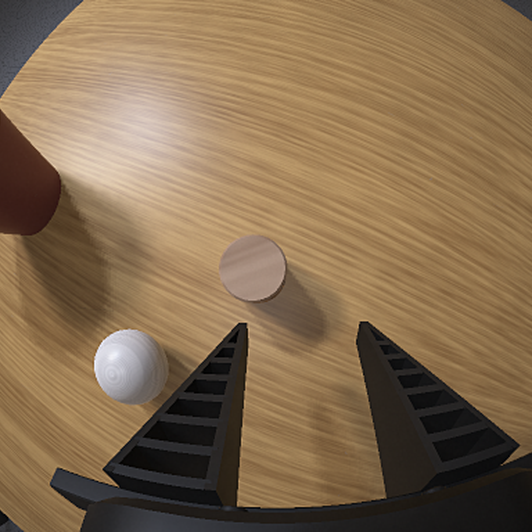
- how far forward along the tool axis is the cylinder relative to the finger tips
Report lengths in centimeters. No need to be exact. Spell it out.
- Three centimetres
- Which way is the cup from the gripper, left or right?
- Left
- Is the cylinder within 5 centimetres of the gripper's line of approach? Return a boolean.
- True
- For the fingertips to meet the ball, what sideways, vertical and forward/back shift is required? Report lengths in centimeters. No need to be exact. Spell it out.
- Left by eight centimetres, down by two centimetres, back by zero centimetres
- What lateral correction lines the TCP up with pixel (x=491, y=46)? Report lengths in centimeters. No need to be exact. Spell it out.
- Right by twenty-one centimetres
